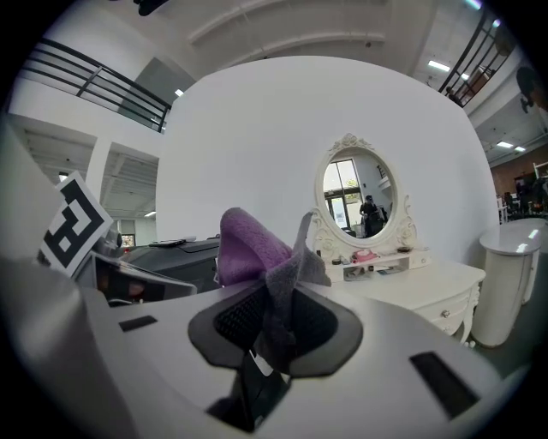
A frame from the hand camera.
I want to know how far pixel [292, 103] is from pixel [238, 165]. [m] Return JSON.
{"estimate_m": 0.676}
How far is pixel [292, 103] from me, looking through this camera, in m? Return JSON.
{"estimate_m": 0.829}
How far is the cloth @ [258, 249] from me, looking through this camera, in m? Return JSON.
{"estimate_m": 0.108}
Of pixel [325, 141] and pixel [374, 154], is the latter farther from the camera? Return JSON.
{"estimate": false}
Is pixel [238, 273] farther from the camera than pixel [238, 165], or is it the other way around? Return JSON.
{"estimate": "pixel [238, 165]"}
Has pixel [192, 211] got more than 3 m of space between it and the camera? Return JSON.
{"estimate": false}
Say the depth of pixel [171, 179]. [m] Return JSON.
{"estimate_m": 1.203}
